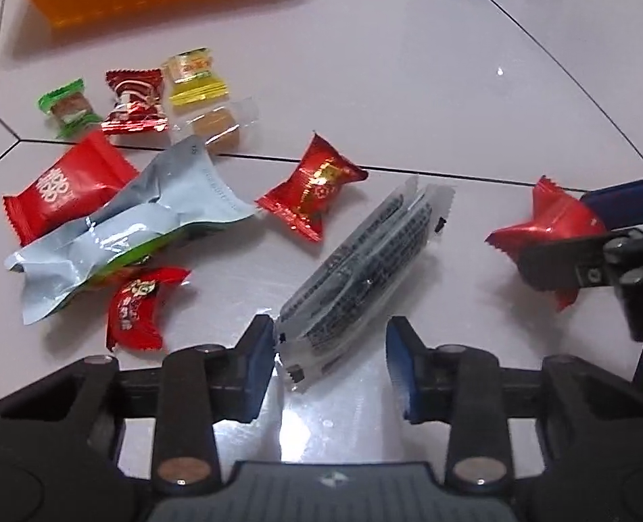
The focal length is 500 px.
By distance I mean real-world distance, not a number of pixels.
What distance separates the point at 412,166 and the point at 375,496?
0.691 feet

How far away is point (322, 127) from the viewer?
0.261 m

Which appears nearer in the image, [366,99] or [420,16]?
[366,99]

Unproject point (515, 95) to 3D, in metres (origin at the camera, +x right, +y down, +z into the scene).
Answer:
(0.119, -0.099, 0.281)

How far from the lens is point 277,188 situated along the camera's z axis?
0.743 feet

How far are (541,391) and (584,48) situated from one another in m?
0.320

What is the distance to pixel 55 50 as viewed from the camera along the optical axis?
0.951 feet

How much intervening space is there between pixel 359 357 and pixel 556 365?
0.117 metres

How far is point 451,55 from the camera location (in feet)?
0.970

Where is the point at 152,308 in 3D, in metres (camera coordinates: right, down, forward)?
(-0.067, 0.020, 0.192)

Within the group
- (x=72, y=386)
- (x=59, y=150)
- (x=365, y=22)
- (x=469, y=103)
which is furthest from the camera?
(x=365, y=22)

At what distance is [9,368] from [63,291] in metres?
0.050

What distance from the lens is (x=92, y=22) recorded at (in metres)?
0.305

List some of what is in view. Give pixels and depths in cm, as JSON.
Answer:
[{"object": "silver pouch", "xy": [130, 243], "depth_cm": 19.7}, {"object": "red ridged snack pack", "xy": [546, 216], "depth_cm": 19.0}, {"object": "red candy", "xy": [313, 189], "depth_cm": 21.9}]

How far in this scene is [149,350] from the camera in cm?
19.0

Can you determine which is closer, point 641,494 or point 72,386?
point 641,494

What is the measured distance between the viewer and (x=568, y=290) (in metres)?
0.168

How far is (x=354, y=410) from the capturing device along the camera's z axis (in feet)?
0.634
